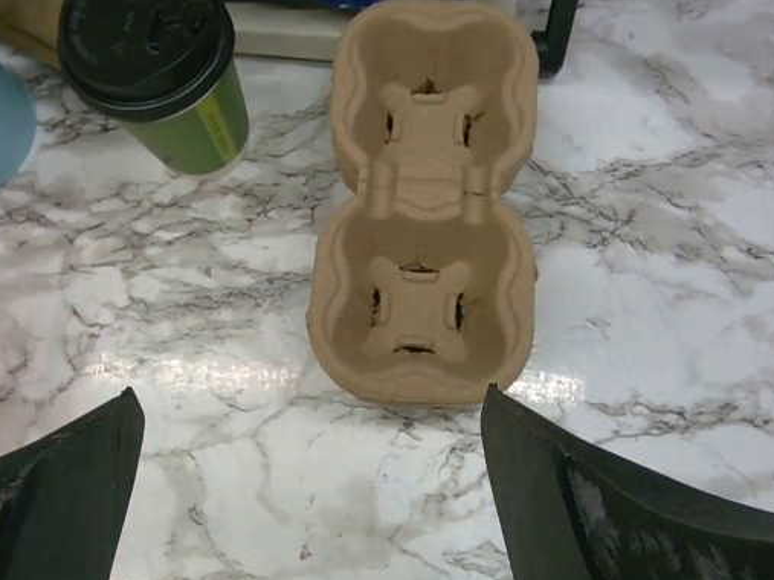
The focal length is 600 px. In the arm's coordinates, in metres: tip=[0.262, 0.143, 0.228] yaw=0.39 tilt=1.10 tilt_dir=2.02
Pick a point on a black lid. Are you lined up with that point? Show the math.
Black lid: at (144, 28)
Going straight down, the gripper lands at: (364, 447)
Gap right in the image ≈ -0.095 m
Gap up in the image ≈ 0.197 m
Image right, in the arm's axes = (cos(yaw), sin(yaw)) = (cos(0.39), sin(0.39)) = (0.925, 0.380)
Image up, in the arm's axes = (-sin(yaw), cos(yaw)) = (-0.380, 0.925)
Move = gap right * image right + gap up * image up = -0.095 * (0.925, 0.380) + 0.197 * (-0.380, 0.925) = (-0.163, 0.146) m
Goal = tip + move = (0.262, 0.143) + (-0.163, 0.146) = (0.099, 0.289) m
Distance to move = sqrt((-0.163)^2 + 0.146^2) = 0.219 m
Lined up (within 0.02 m)? 0.219 >= 0.02, so no
